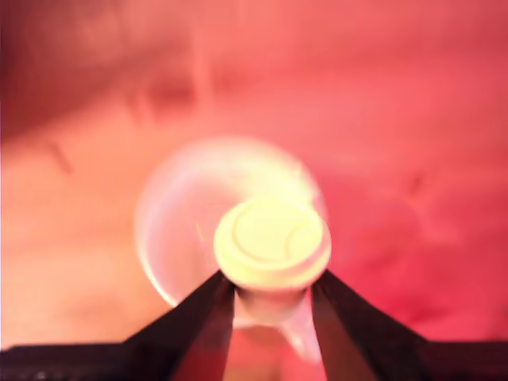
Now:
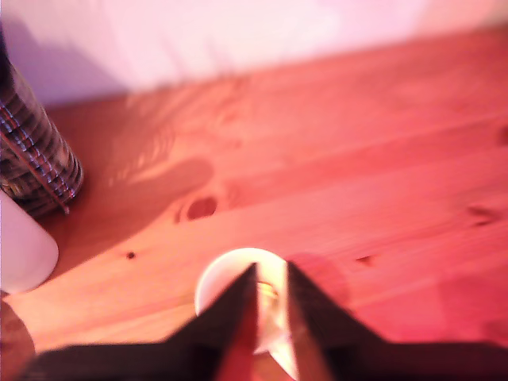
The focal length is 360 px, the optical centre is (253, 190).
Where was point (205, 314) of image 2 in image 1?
on the gripper
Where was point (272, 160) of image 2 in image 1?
[285, 47]
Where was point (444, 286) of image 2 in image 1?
out of view
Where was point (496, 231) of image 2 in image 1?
out of view
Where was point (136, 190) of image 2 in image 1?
[85, 74]
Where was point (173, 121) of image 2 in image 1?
out of view
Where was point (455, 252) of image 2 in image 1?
out of view
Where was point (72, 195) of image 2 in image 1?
out of view
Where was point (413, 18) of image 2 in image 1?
out of view
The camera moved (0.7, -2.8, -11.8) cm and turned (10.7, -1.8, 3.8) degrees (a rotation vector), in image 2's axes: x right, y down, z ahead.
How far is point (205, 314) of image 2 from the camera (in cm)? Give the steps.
Match in image 1: it moves with the camera, so can't triangulate
Depth: about 9.4 cm
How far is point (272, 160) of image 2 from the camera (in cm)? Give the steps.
Match in image 1: (285, 47)
Lens distortion: small
Without the rotation = (285, 47) rotated by (-10.7, 1.8, -3.8) degrees = (288, 118)
Parallax in y = 118 - 160 = -42 px
Pixels from centre = 118 - 190 = -72 px
Depth = (focal length * move down - pixels from centre * move ahead) / parallax = (360 * (-2.8) - (-72) * (-11.8)) / (-42) = (-1008 - 849.6) / (-42) = -1857.6 / (-42) = 44.2 cm
